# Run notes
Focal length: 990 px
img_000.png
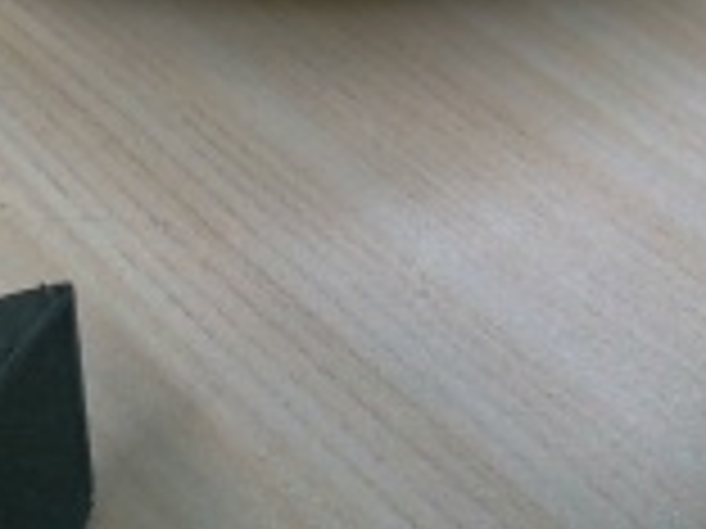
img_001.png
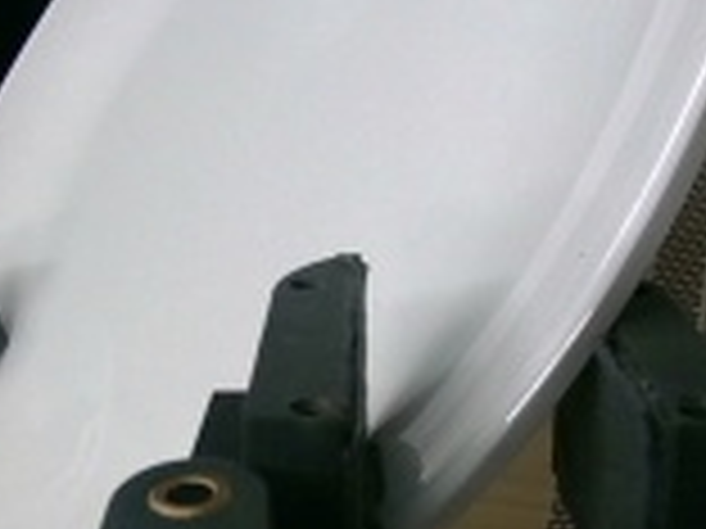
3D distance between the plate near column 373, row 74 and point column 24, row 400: 9.6 centimetres.
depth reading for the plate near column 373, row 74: 17.4 centimetres.
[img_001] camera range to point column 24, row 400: 19.8 centimetres.
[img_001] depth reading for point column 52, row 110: 23.7 centimetres.
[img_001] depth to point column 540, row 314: 8.7 centimetres.
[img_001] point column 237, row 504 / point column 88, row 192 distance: 16.5 centimetres.
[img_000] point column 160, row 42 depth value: 13.5 centimetres.
